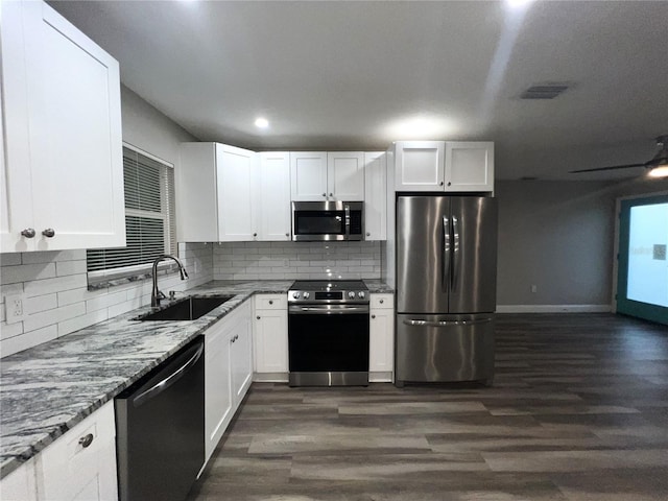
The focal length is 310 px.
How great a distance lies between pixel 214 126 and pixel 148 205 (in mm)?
955

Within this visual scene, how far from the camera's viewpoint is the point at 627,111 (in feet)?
8.29

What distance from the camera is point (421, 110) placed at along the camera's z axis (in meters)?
2.50

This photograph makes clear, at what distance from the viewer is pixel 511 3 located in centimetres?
135

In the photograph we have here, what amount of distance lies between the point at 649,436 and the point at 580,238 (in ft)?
14.6

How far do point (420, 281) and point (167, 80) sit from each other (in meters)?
2.51

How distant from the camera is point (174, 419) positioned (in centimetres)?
144

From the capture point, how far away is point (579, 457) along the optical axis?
2037mm

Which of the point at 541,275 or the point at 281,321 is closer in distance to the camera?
the point at 281,321

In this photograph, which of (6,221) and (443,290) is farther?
(443,290)

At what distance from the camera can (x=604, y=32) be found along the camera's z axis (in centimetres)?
154

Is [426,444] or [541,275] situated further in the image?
[541,275]

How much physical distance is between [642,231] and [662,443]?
4627 mm

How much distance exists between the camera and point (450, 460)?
2014mm

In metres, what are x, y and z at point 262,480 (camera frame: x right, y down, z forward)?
(-0.43, 1.38, 1.86)

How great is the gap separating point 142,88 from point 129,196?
0.77 meters

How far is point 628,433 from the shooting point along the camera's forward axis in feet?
7.46

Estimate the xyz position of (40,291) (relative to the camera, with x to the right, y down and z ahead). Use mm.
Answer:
(-1427, 200, 1508)

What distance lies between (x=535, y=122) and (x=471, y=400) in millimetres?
2554

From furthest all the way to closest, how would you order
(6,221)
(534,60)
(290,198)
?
(290,198) → (534,60) → (6,221)

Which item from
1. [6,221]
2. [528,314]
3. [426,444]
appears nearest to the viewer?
[6,221]

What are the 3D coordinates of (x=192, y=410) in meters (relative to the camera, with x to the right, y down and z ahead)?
(-0.74, 0.84, 1.63)

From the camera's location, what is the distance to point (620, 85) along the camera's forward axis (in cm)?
208
